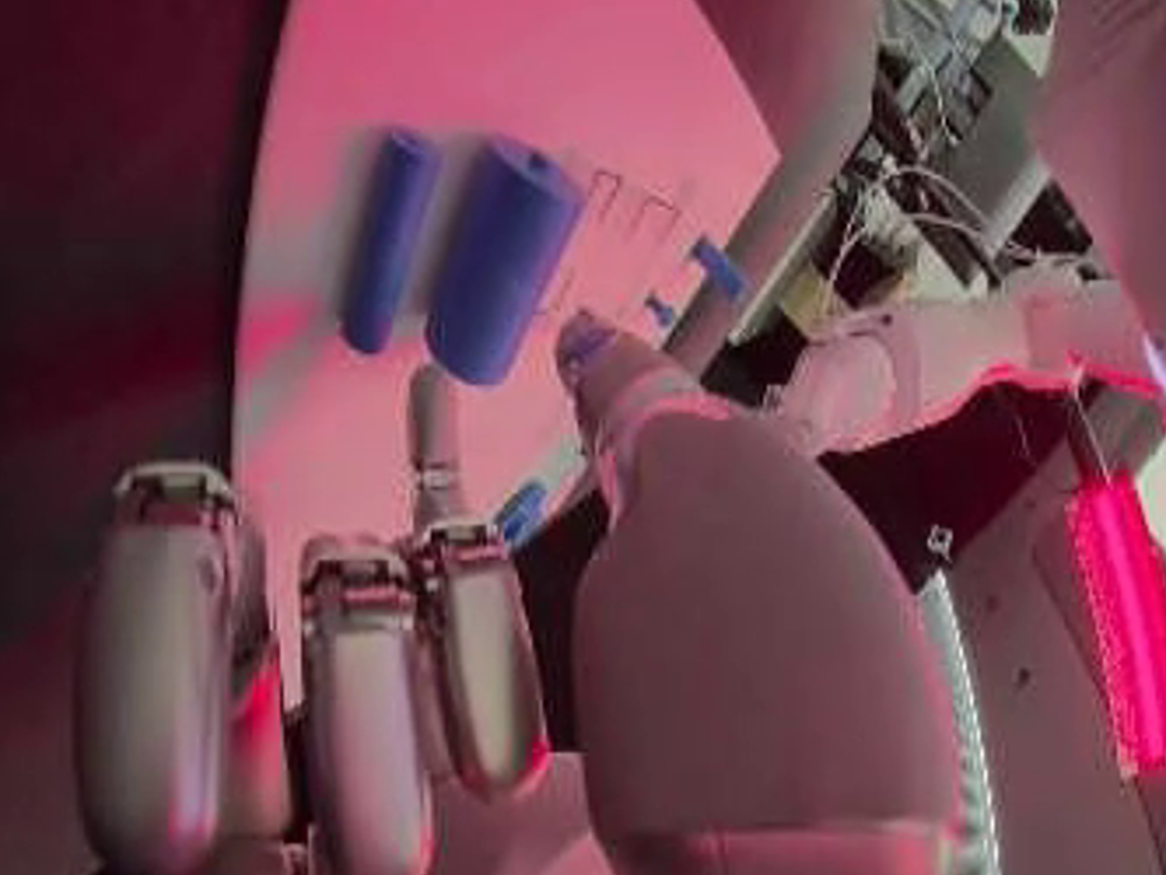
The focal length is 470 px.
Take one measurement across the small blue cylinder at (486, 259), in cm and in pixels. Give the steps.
Actual size ≈ 2.8 cm
Edges: (454, 245), (544, 285)
Size in pixels = sqrt((544 - 454)^2 + (285 - 245)^2) = 98 px
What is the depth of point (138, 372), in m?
0.089
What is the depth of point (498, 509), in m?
0.369
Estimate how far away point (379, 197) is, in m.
0.101
